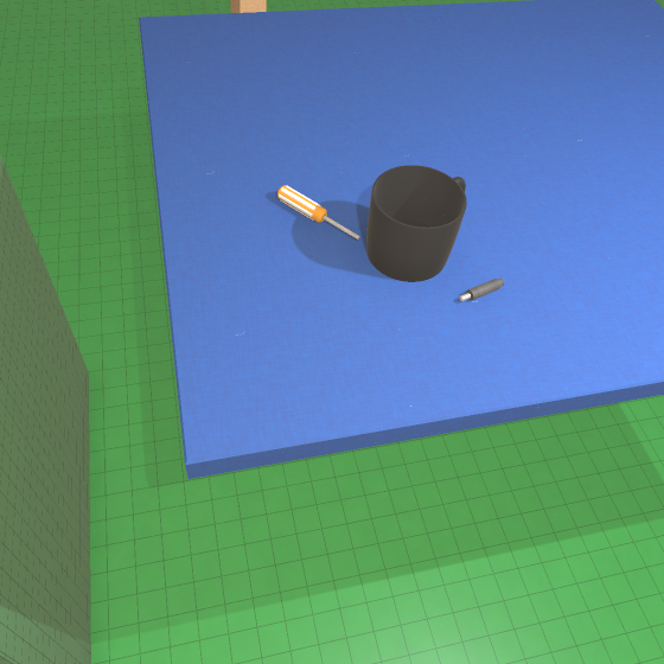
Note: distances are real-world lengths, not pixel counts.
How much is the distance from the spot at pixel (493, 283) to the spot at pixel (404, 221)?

11.9 cm

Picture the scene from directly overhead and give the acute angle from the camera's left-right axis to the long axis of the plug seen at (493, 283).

30°

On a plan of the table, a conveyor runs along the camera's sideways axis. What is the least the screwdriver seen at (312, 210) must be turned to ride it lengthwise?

38°

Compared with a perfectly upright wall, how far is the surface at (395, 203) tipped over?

3°

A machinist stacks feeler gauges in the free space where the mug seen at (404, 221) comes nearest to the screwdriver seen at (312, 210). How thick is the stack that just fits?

0.7 cm

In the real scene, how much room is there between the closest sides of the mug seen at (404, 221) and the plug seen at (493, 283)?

3.5 cm

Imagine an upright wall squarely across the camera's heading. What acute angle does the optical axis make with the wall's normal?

52°

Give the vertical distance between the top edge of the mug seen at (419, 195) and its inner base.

6.8 cm

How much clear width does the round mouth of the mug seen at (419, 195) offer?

8.6 cm

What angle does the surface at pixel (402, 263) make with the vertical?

3°

